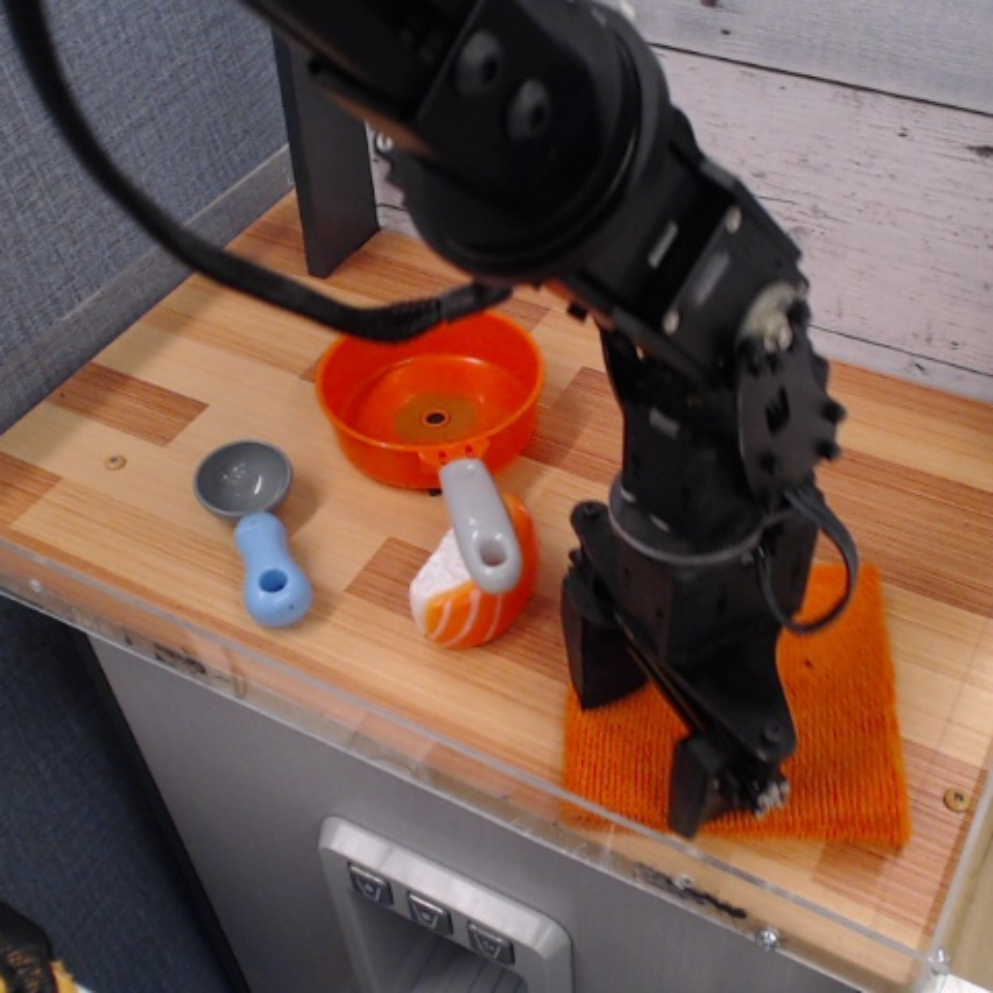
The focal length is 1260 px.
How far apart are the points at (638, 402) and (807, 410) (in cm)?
3.9
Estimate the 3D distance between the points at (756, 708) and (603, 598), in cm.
6.8
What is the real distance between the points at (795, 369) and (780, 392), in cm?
0.6
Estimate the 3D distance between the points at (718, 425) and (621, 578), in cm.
7.2
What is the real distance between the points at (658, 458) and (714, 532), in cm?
2.4
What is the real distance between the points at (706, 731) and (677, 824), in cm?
3.8
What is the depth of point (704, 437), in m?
0.28
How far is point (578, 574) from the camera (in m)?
0.38
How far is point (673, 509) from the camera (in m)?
0.30
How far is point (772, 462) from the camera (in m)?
0.29
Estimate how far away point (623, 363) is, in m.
0.30
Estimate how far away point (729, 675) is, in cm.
33.4
